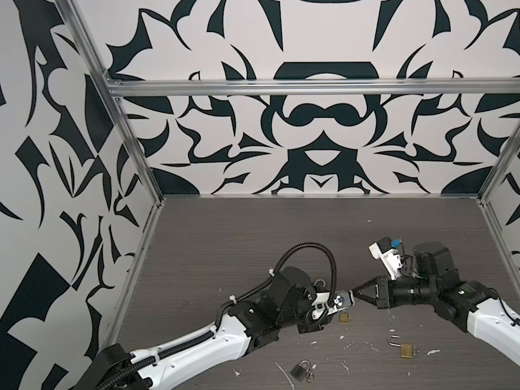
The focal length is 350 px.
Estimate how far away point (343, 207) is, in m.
1.262
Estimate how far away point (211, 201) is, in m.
1.264
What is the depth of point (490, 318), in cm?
54.8
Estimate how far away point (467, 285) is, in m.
0.617
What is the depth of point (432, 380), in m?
0.849
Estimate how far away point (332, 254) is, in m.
0.627
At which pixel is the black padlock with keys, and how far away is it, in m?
(302, 371), 0.850 m
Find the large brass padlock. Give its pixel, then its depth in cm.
(406, 350), 88.2 cm
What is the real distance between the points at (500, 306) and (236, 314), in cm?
43.6
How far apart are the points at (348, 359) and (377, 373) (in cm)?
7.8
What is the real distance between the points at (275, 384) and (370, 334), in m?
0.277
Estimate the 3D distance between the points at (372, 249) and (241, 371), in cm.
44.5
